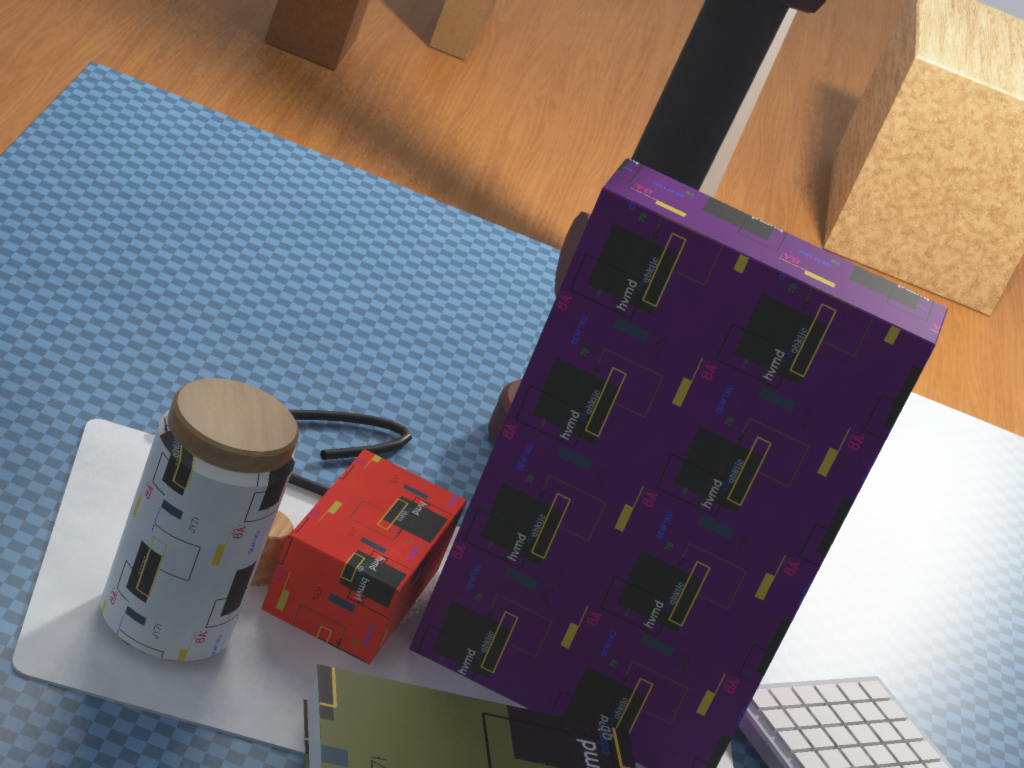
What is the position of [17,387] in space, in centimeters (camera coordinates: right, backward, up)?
(-31.7, -149.4, -0.2)

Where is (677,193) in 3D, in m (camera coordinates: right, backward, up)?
(0.091, -1.275, 0.104)

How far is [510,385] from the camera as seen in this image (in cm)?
164.7

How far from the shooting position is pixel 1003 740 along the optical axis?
1.551m

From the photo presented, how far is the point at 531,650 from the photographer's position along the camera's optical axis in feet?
4.517

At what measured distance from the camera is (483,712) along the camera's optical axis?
133.0 centimetres

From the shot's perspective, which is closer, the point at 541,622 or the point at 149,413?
the point at 541,622

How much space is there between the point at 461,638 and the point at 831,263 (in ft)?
1.054

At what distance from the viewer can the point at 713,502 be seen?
130.2 centimetres

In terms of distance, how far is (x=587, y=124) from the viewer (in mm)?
4240

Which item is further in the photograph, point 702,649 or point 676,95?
point 676,95

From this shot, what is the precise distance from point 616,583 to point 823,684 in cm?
22.8

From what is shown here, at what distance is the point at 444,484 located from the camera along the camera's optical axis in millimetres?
1575

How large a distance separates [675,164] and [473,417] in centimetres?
26.4

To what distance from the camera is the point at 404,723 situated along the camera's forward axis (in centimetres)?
129.7

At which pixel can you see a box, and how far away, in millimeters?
(363, 556), 1365 millimeters

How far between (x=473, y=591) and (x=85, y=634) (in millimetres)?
227

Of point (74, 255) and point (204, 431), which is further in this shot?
point (74, 255)
